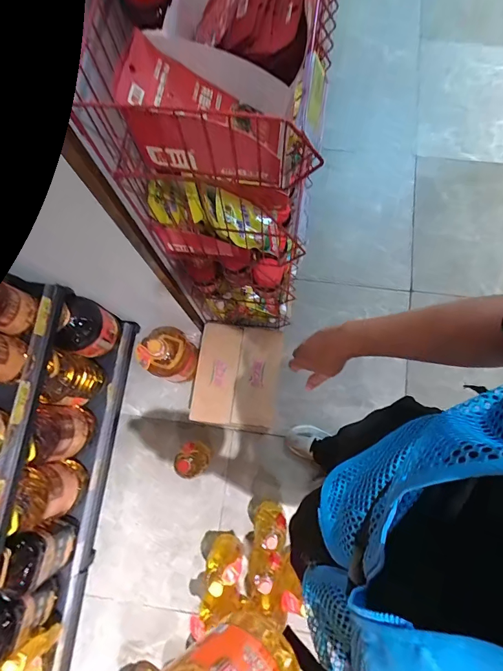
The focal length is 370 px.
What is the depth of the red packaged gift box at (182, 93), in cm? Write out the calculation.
Endpoints: (115, 80), (278, 184)
Real span ~ 23.6 cm
Span in pixels = sqrt((278 - 115)**2 + (184 - 80)**2) = 193 px
Distance = focal length * real span / span in pixels = 370 * 23.6 / 193 = 45.2 cm
